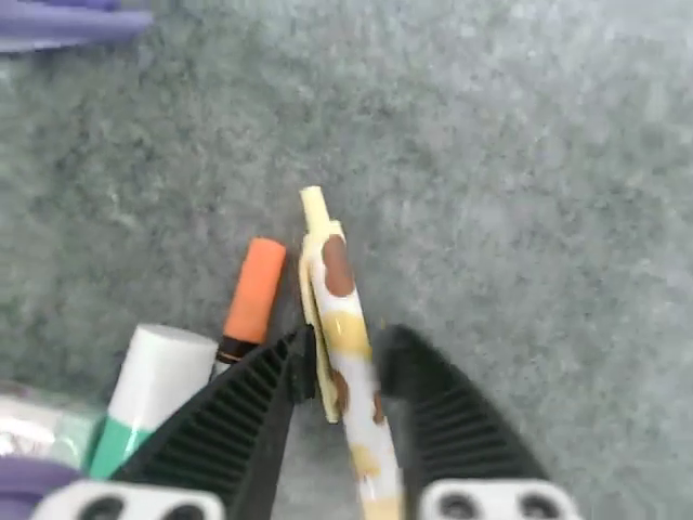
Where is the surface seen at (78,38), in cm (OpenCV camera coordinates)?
(-8.1, -6.4, 14.1)

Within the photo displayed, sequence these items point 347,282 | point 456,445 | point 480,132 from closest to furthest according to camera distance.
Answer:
point 456,445, point 347,282, point 480,132

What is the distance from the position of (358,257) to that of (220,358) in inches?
1.80

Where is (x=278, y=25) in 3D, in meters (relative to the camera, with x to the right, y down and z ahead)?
(-0.023, -0.069, 0.144)

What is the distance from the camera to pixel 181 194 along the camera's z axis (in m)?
0.138

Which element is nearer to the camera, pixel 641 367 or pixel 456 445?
pixel 456 445

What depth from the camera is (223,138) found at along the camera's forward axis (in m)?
0.140

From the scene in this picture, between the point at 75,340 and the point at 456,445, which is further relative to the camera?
the point at 75,340

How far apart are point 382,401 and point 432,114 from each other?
82mm

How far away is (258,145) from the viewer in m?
0.139

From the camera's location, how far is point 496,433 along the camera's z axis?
90 mm

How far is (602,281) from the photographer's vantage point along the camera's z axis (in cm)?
13.7

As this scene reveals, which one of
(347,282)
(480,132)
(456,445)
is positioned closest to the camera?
(456,445)

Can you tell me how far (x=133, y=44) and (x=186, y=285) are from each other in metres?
0.072

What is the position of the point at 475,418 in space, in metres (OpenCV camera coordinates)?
(0.023, 0.031, 0.095)

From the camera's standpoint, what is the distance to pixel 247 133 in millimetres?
140

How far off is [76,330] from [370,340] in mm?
81

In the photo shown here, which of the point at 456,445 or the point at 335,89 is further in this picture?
the point at 335,89

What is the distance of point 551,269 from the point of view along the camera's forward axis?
0.449 feet

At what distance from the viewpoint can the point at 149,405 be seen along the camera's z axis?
0.117 metres

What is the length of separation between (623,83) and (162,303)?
0.145 metres

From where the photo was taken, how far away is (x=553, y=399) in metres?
0.134
